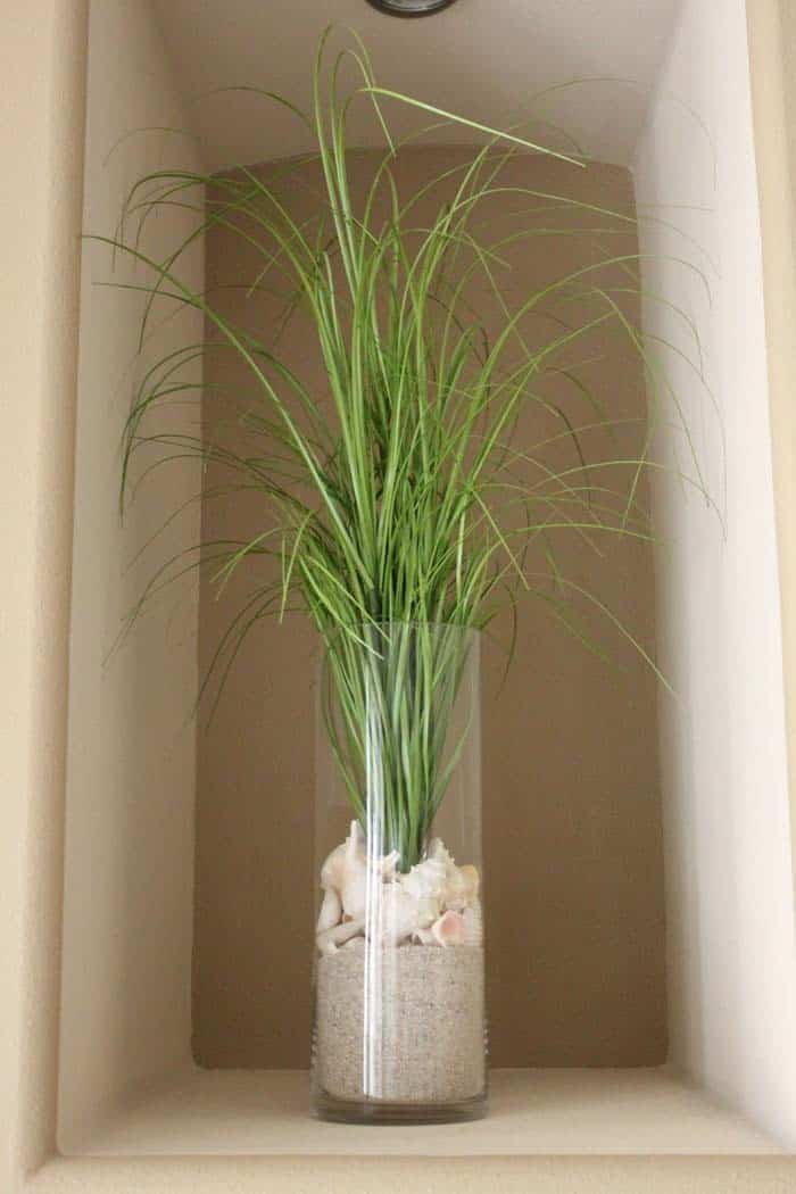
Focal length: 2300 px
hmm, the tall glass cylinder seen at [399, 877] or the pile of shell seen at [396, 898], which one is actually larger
The tall glass cylinder.
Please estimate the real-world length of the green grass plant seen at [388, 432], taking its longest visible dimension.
69 cm.
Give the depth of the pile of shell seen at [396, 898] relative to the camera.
178 cm.
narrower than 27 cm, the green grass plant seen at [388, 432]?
Nope.
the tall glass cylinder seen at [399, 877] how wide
13 cm.
